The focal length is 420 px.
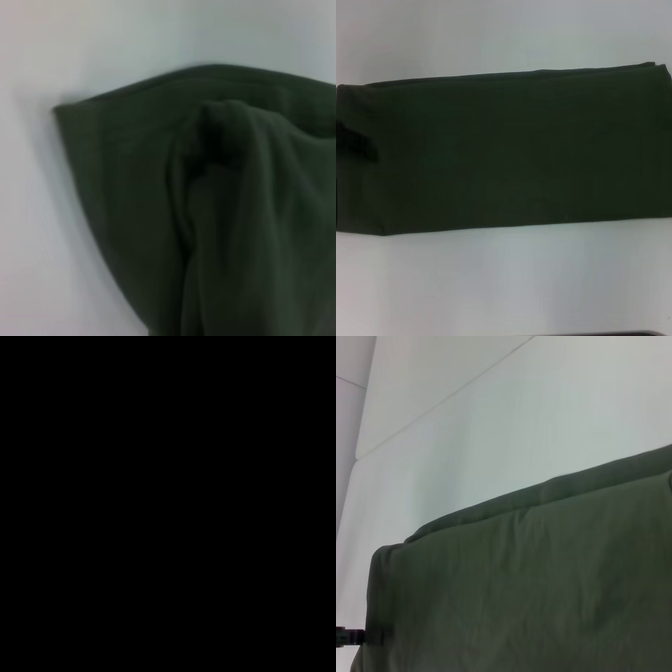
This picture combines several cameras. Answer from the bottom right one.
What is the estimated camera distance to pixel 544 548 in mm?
381

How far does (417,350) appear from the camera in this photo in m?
0.801

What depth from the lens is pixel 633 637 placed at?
0.290 m

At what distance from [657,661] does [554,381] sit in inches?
11.40

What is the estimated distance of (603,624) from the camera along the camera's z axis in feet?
1.022

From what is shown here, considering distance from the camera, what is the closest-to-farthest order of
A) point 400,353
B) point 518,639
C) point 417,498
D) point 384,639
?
1. point 518,639
2. point 384,639
3. point 417,498
4. point 400,353

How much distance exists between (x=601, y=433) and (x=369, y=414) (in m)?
0.704

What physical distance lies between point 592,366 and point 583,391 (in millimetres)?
24

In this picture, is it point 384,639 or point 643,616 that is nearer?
point 643,616

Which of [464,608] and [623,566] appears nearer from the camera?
[623,566]

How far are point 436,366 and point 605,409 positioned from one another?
41.7cm

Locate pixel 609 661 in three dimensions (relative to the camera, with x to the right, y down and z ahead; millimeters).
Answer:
(75, 111, 301)

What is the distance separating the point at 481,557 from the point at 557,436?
0.498 ft

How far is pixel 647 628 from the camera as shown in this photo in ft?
0.931

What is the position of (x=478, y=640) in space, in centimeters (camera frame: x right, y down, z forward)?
(-2.5, 13.6, 42.4)

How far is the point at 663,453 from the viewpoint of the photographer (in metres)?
0.305

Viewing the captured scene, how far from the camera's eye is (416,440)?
2.305 feet

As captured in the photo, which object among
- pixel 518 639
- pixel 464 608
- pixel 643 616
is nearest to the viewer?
pixel 643 616

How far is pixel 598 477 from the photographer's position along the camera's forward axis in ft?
1.142

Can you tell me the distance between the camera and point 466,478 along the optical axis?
0.539 m

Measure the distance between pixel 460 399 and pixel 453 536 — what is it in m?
0.215

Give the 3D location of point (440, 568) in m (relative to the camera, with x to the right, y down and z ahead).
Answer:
(-0.076, 0.078, 0.509)

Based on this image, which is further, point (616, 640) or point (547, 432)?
point (547, 432)
